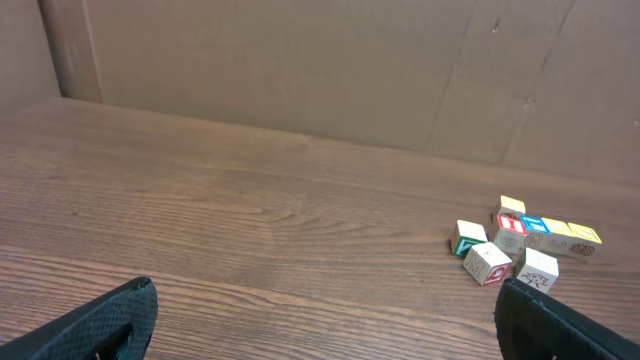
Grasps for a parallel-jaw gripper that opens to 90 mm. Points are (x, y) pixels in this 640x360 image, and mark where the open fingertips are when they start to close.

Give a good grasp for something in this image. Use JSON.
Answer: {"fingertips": [[449, 232], [498, 285]]}

